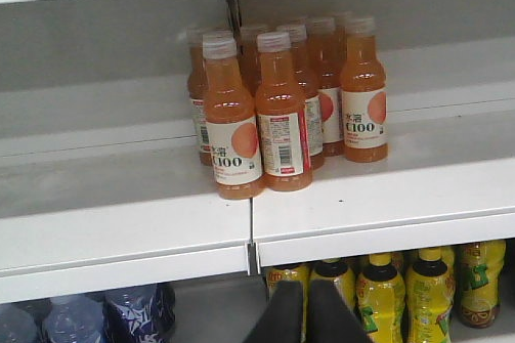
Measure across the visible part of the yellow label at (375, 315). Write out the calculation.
Real size ≈ 5.5 cm
Opposite edges: (361, 315), (401, 315)
Apparent size = 401 − 361 = 40 px
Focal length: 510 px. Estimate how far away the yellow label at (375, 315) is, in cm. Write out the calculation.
Distance = focal length × real size ÷ apparent size = 510 × 5.5 ÷ 40 = 70.1 cm
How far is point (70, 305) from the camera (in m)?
0.669
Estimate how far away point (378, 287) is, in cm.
68.4
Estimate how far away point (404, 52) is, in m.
0.832
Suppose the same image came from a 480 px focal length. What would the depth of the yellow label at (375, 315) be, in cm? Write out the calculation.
Distance = focal length × real size ÷ apparent size = 480 × 5.5 ÷ 40 = 66.0 cm
